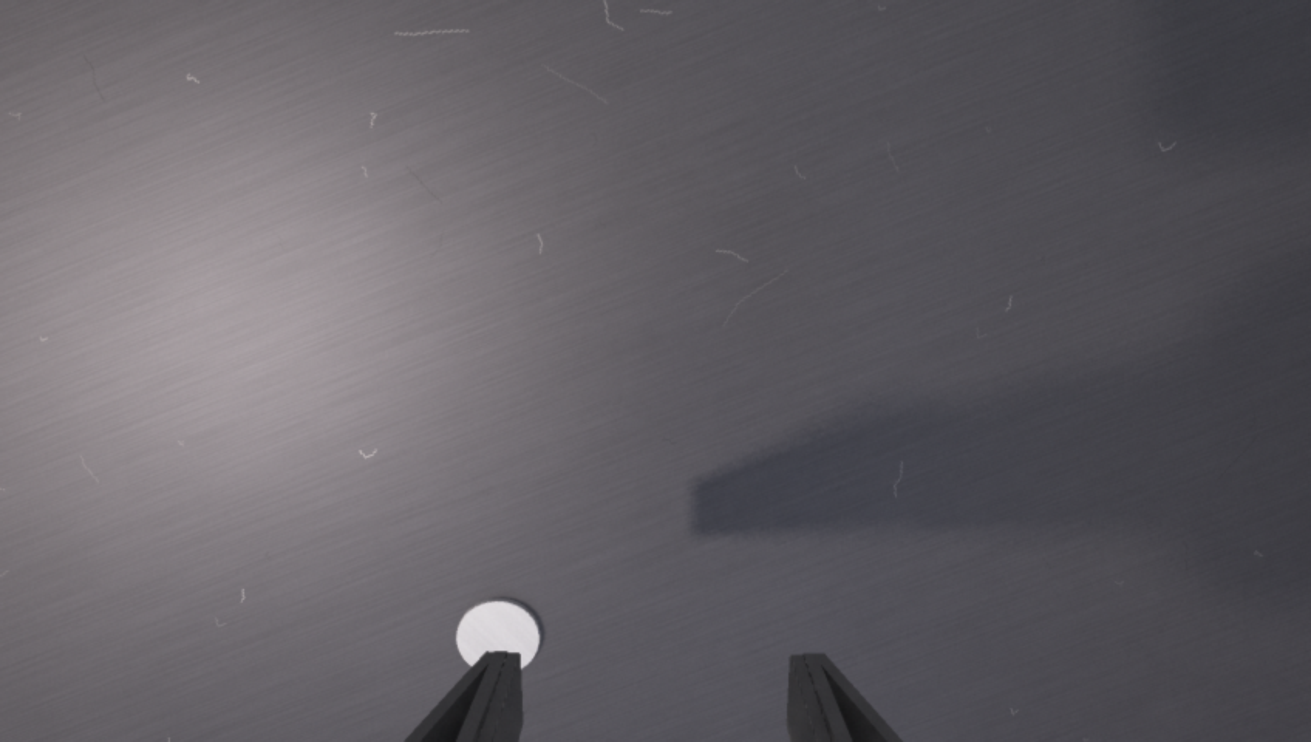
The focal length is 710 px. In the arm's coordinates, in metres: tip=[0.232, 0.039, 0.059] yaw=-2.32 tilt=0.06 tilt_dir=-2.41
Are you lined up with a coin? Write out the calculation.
Coin: pixel (498, 629)
Going straight down, the gripper lands at: (641, 527)
Gap right in the picture ≈ -0.036 m
Gap up in the picture ≈ -0.026 m
Picture right, in the arm's axes = (cos(yaw), sin(yaw)) = (cos(-2.32), sin(-2.32)) = (-0.681, -0.732)
Picture up, in the arm's axes = (-sin(yaw), cos(yaw)) = (0.732, -0.681)
Move = gap right × picture right + gap up × picture up = -0.036 × (-0.681, -0.732) + (-0.026) × (0.732, -0.681) = (0.005, 0.044) m
Goal = tip + move = (0.232, 0.039) + (0.005, 0.044) = (0.237, 0.083) m
Length of the move = √(0.005² + 0.044²) = 0.044 m
Lined up (within 0.02 m)? 0.044 ≥ 0.02, so no
